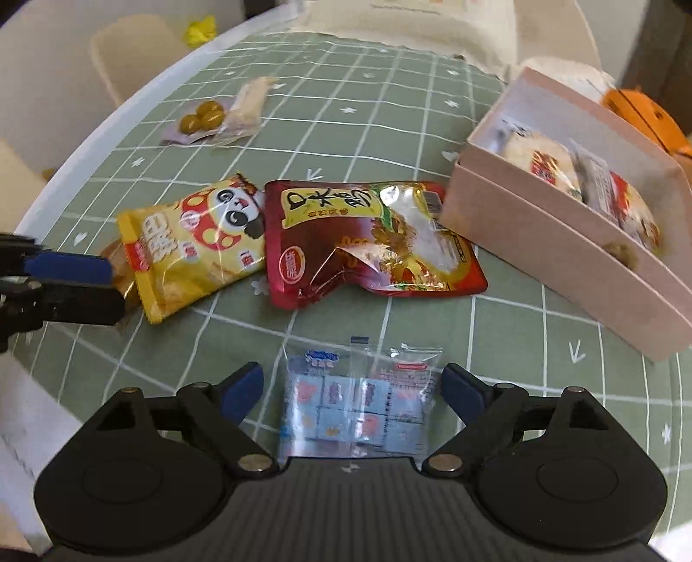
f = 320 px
Operator: What distance is the spot at pixel (x=169, y=377) from the camera at? Reply in plain English.
Robot: Somewhere near 148 mm.
Operator: Checking: how far is the spot at pixel (x=611, y=257) from my camera right now? Reply in plain English.
Robot: The spot at pixel (x=611, y=257) sits about 126 mm away.
Operator: How far into the scene is the spot at pixel (x=474, y=396), counting from the camera? Reply in plain English.
Robot: Somewhere near 98 mm.
Operator: Need depth of the spot at pixel (x=134, y=251) from the camera. Reply in plain English.
Robot: Close to 147 mm.
Operator: From where this photo was taken, how far away is the spot at pixel (x=199, y=345)? Reply in plain English.
Robot: 156 mm.
Operator: I'd like the distance from the camera to the spot at pixel (x=241, y=116). Reply in plain English.
Robot: The depth is 263 mm.
